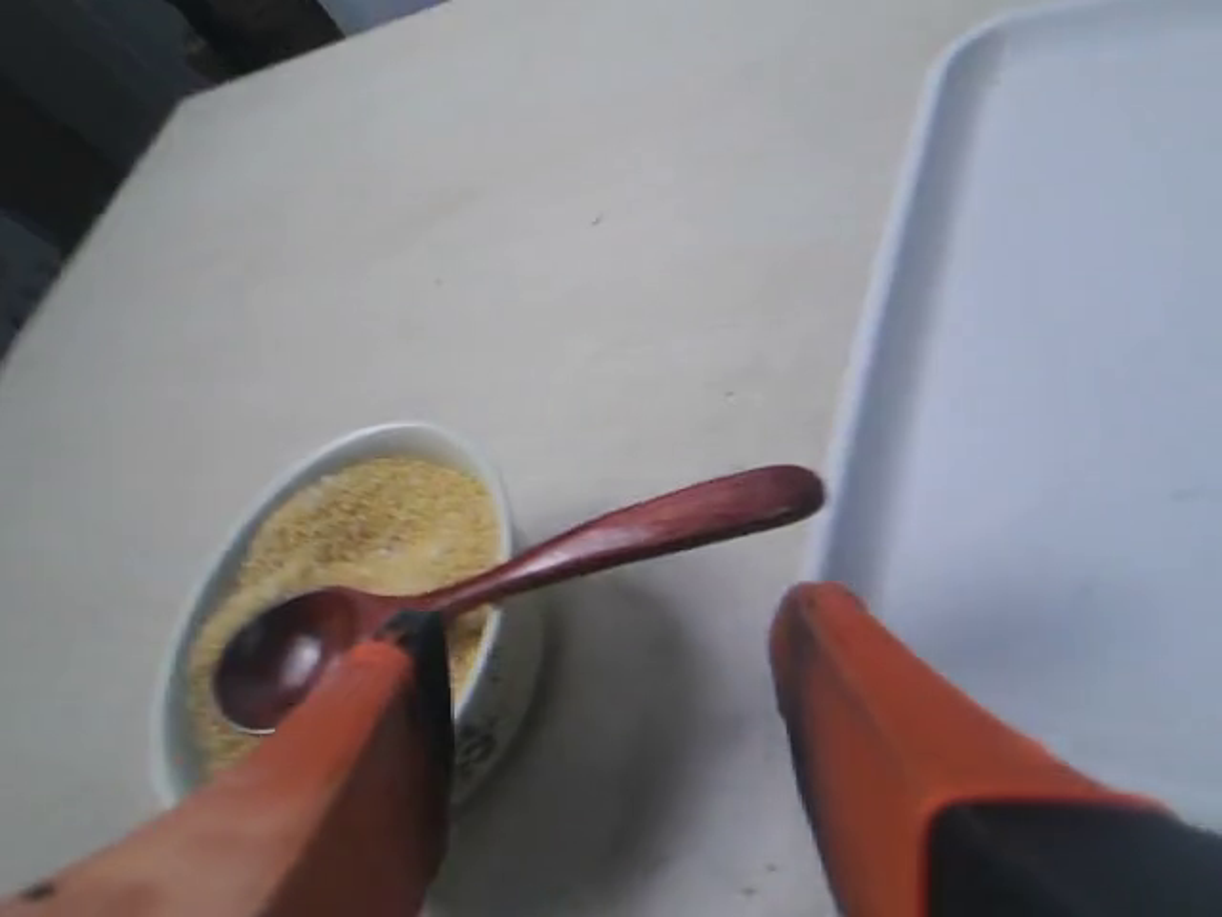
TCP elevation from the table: 12.0cm
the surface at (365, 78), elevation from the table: 0.0cm
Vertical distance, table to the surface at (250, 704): 5.6cm
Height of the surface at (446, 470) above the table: 4.5cm
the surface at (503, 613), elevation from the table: 5.3cm
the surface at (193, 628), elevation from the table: 5.2cm
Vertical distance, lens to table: 22.1cm
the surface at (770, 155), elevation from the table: 0.0cm
